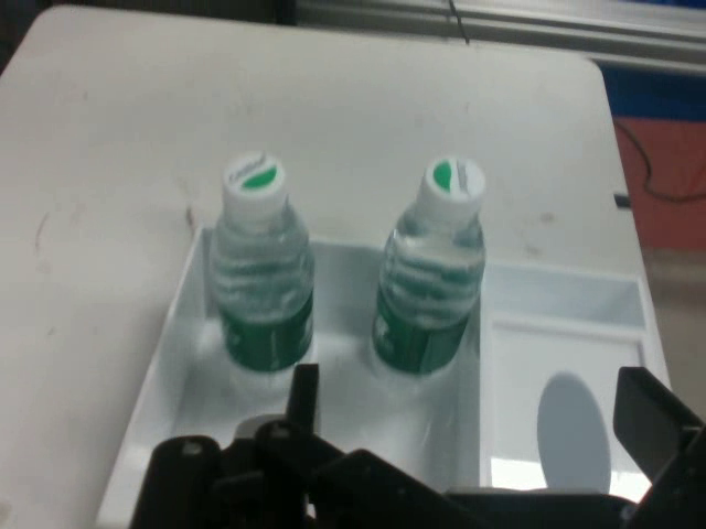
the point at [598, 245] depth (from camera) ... 551 mm.
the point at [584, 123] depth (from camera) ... 638 mm.
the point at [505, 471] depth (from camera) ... 360 mm.
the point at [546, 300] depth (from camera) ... 457 mm.
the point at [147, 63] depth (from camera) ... 657 mm.
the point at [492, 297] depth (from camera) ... 460 mm.
